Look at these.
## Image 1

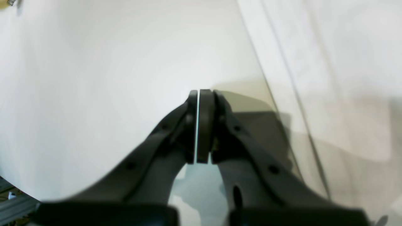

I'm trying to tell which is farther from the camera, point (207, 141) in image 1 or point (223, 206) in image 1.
Point (223, 206) in image 1.
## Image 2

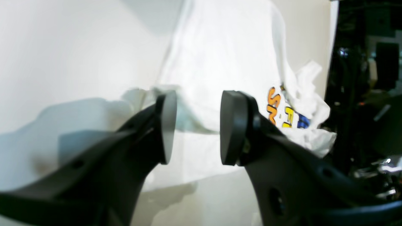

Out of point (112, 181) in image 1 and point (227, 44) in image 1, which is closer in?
Point (112, 181) in image 1.
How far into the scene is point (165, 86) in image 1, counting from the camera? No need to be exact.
15 centimeters.
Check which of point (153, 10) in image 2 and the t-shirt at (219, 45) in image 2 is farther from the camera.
The t-shirt at (219, 45) in image 2.
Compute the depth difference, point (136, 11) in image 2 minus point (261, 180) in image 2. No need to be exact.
8 centimeters.
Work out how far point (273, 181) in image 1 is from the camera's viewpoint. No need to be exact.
6 centimeters.
